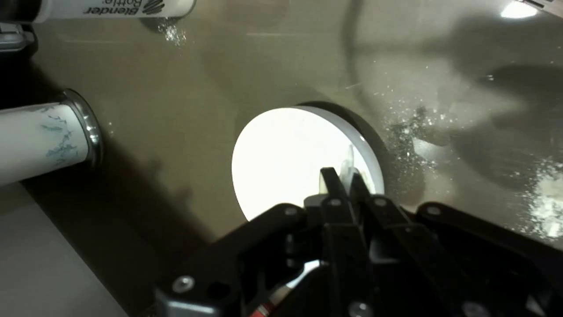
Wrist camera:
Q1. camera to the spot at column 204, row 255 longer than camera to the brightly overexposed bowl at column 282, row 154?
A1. No

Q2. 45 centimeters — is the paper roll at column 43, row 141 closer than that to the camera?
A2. No

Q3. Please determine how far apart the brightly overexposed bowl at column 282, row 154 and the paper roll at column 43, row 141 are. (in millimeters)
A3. The 3D distance between the brightly overexposed bowl at column 282, row 154 and the paper roll at column 43, row 141 comes to 483 millimeters.

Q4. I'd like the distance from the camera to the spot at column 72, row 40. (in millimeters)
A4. From the lens, the spot at column 72, row 40 is about 591 millimeters away.

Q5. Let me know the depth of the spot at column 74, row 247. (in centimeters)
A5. Relative to the camera, the spot at column 74, row 247 sits at a depth of 62.2 centimeters.

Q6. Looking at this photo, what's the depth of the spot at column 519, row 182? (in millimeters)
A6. The spot at column 519, row 182 lies at roughly 268 millimeters from the camera.

